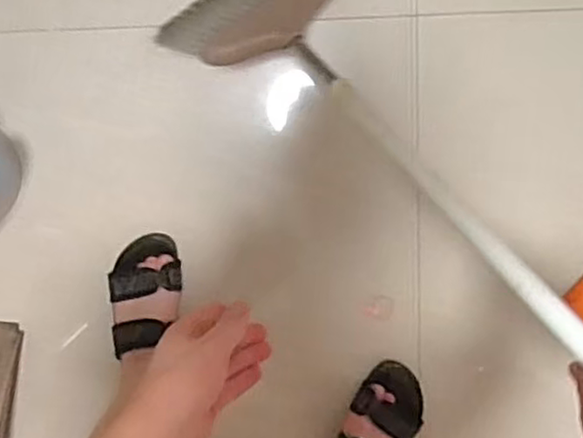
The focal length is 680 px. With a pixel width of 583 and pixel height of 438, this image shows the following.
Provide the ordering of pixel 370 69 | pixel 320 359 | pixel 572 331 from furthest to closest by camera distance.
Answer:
pixel 320 359 → pixel 370 69 → pixel 572 331

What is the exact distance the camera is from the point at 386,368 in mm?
1108

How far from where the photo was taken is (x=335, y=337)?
1.156 m

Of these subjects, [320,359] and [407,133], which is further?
[320,359]

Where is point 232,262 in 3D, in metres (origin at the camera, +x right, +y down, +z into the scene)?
(-0.097, 0.070, 1.103)

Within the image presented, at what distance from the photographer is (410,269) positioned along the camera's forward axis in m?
1.098

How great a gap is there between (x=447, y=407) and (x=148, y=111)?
2.259 feet

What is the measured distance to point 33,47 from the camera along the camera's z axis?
1058 millimetres

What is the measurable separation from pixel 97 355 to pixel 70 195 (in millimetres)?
264

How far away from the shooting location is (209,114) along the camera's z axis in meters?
1.055

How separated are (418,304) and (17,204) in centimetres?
67.7

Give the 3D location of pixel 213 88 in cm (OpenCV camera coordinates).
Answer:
(-12.2, -20.3, 104.3)

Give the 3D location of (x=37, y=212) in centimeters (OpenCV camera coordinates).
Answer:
(-41.9, -1.1, 110.3)

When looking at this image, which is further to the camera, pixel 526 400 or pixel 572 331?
pixel 526 400

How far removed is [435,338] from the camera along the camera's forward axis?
43.96 inches

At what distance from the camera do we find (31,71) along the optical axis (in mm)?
1064

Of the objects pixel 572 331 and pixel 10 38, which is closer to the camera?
pixel 572 331

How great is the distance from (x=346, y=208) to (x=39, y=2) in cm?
58.7

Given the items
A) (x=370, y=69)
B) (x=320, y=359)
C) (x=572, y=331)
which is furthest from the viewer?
(x=320, y=359)

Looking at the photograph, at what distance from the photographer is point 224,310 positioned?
0.544 m

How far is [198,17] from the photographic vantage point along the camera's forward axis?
0.857 m

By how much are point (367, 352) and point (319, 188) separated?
0.968 ft

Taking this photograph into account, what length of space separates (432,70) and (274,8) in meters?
0.310
